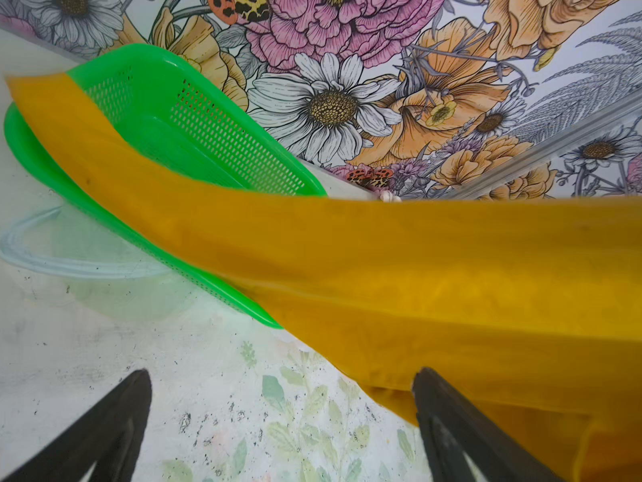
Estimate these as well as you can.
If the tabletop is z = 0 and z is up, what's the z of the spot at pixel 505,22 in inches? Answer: Approx. 15.5in
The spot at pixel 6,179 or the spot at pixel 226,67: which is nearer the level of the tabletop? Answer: The spot at pixel 6,179
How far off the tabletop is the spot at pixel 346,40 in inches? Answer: Approx. 8.9in
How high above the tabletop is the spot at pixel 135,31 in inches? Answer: Approx. 2.3in
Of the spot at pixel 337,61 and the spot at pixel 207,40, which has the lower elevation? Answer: The spot at pixel 207,40
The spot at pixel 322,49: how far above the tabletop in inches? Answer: Approx. 7.6in
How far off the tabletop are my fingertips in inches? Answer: Approx. 10.9in
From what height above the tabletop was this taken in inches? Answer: Approx. 14.4in
